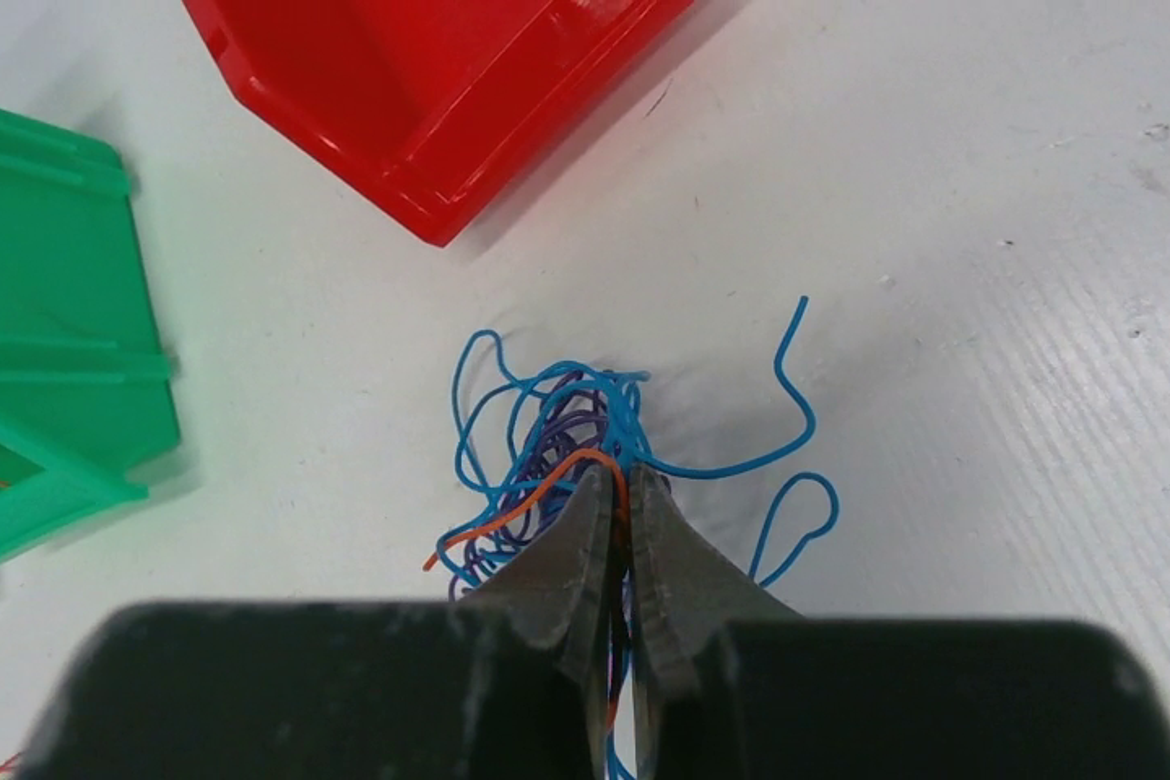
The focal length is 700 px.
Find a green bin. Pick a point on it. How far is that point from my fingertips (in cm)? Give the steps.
Where the fingertips would meet: pixel (623, 480), depth ≈ 14.9 cm
Green bin: pixel (57, 407), depth ≈ 25.9 cm
Ahead = object depth - fingertip depth = 25.9 - 14.9 = 11.0 cm
Right of the fingertips ≈ -21.3 cm
Down from the fingertips ≈ -1.4 cm
Distance = sqrt(ahead^2 + right^2 + down^2) = sqrt(11.0^2 + (-21.3)^2 + (-1.4)^2) = 24.0 cm
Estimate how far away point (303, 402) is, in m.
0.280
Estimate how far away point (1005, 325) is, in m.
0.181
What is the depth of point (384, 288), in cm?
26.4
